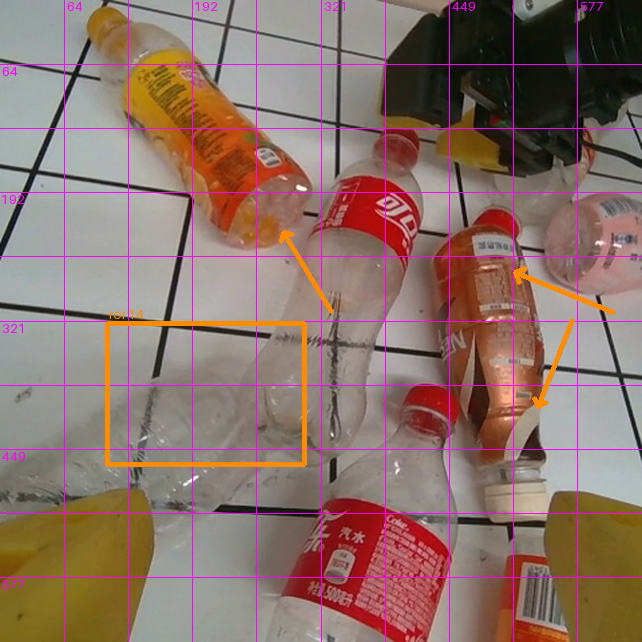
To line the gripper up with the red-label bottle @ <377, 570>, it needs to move 0.5 in to the right.
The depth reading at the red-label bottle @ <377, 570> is 8.2 in.
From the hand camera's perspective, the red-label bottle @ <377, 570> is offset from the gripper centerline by 4.2 in down.
